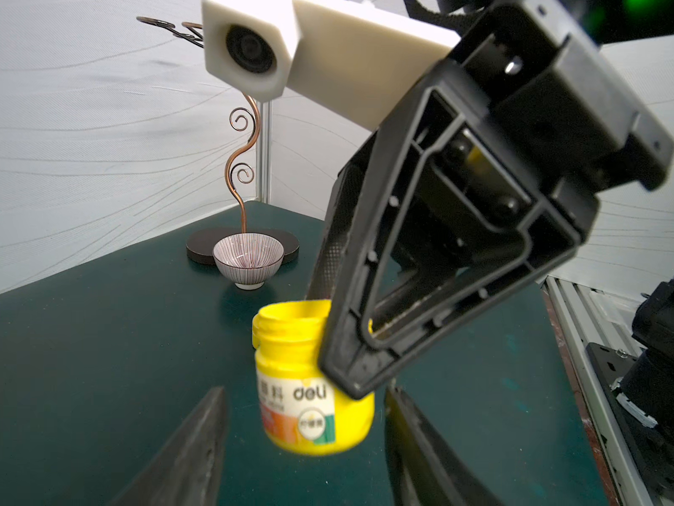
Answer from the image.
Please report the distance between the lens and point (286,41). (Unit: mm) 91 mm
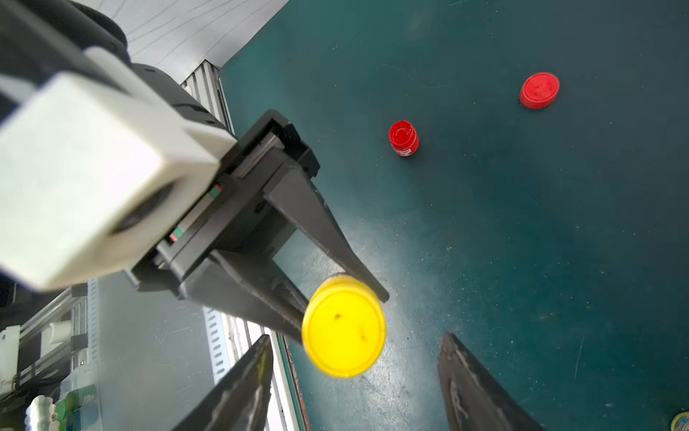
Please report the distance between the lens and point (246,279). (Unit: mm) 107 mm
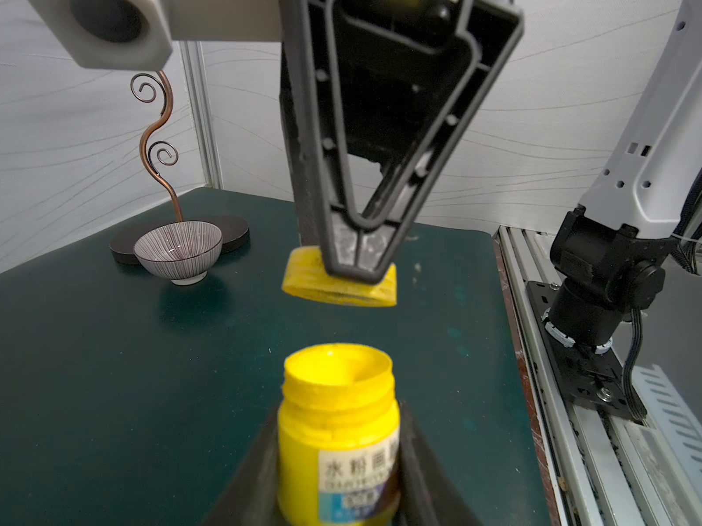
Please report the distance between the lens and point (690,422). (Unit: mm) 284 mm
